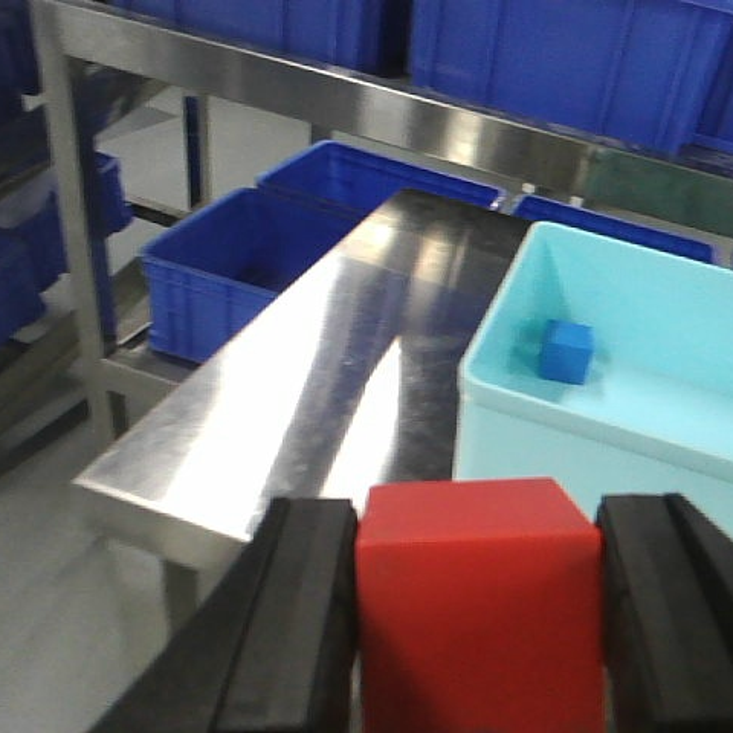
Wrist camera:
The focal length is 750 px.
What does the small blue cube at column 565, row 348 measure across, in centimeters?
4.0 centimeters or so.
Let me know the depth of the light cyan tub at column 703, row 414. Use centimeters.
It's 57.1 centimeters away.
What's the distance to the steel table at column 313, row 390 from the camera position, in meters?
Depth: 0.520 meters.
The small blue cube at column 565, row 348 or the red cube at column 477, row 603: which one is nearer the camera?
Should be the red cube.
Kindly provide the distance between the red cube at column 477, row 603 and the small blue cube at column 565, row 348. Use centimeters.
~45.9 centimeters
